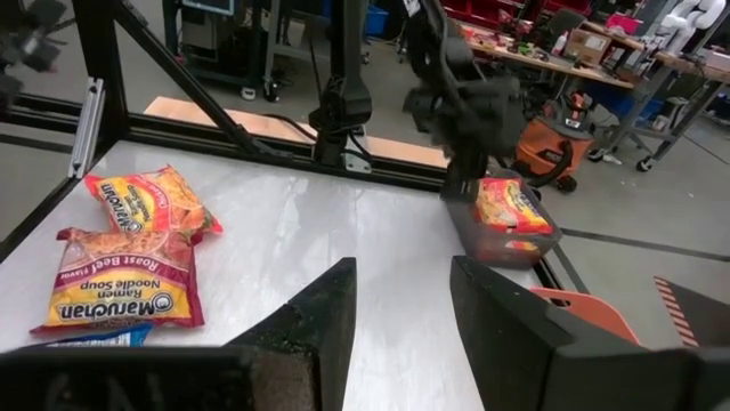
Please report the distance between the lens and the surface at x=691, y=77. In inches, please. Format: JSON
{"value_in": 117.1}
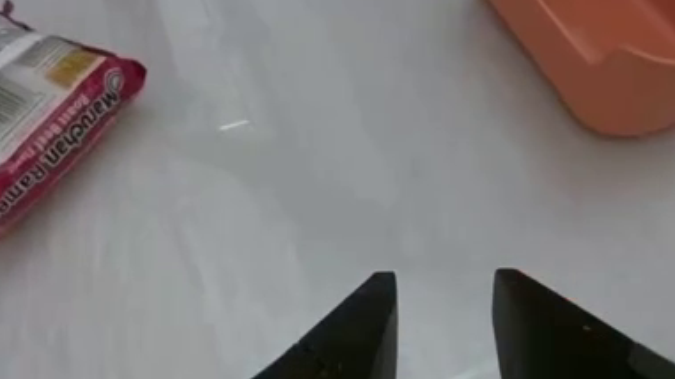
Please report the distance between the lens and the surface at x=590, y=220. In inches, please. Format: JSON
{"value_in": 12.2}
